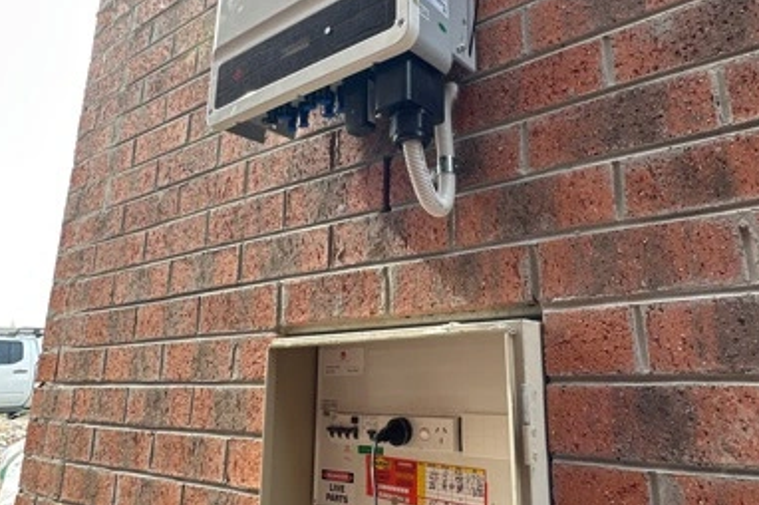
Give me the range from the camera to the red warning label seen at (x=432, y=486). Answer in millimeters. Around 966 mm
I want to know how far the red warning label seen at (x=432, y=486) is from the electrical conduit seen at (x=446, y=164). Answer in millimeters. Around 414 mm
